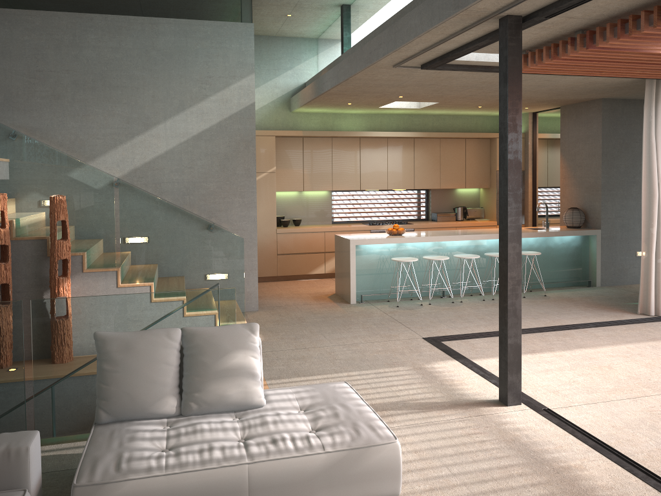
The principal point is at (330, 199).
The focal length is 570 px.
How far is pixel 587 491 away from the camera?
10.4ft

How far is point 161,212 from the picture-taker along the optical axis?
5962 millimetres

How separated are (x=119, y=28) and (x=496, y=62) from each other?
14.8 ft

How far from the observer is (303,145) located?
1000 cm

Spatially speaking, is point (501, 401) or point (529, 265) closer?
point (501, 401)

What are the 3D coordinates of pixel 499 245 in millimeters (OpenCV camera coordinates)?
(1308, 347, 4402)

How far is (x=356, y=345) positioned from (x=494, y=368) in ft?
4.70

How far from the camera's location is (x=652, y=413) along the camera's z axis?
167 inches

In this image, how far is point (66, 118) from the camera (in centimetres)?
691

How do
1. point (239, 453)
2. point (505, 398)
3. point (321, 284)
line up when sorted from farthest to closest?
1. point (321, 284)
2. point (505, 398)
3. point (239, 453)

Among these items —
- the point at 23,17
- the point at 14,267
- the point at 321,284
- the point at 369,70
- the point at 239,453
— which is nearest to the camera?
the point at 239,453

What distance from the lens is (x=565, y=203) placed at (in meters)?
9.78

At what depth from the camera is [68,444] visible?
381cm

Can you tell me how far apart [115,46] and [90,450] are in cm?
541

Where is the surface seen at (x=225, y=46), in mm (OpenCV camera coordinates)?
(-1356, -1980, 7373)

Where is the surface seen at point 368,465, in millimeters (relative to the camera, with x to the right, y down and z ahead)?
(191, 1342, 2889)

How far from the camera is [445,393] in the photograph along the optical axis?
462cm

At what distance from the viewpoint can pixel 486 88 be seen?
7.74 meters

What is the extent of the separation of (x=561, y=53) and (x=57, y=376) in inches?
182

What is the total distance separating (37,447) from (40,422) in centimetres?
130

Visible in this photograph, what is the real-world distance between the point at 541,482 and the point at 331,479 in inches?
51.2

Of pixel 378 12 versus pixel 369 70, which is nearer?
pixel 369 70
